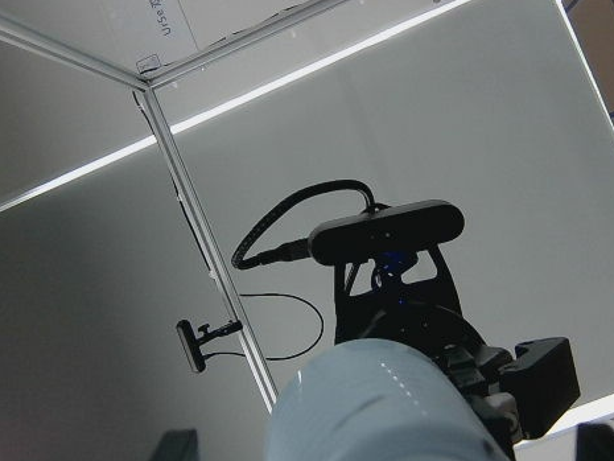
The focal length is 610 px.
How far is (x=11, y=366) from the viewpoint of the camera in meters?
2.795

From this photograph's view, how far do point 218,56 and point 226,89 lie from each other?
123.5 cm

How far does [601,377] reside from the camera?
2402 millimetres

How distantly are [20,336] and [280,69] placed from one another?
163.3 cm

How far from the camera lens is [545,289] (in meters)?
2.423

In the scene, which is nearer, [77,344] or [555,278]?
[555,278]

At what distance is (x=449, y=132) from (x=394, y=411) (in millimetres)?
2412

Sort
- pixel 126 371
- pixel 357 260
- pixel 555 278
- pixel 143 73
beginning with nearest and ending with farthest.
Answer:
pixel 357 260, pixel 143 73, pixel 555 278, pixel 126 371

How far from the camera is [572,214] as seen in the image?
7.863 feet

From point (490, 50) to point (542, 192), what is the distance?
60.3cm

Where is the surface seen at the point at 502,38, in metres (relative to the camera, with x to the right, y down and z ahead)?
(0.780, -0.765, 2.405)

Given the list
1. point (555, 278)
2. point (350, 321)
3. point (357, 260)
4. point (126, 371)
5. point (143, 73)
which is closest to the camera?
point (357, 260)

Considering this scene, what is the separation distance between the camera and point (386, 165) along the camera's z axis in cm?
250.4

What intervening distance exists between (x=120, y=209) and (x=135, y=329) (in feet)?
1.705

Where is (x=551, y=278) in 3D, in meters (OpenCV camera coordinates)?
(0.978, 0.191, 2.418)

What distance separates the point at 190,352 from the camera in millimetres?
1344

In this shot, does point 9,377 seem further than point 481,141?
Yes

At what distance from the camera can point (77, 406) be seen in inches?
108.28

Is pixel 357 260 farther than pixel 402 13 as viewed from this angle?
No

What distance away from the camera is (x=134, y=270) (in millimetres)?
2677

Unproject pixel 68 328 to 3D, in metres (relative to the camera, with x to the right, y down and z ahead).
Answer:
(-1.039, 0.425, 2.741)

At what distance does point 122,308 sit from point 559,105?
2.002 metres

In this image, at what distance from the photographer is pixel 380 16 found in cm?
246.6
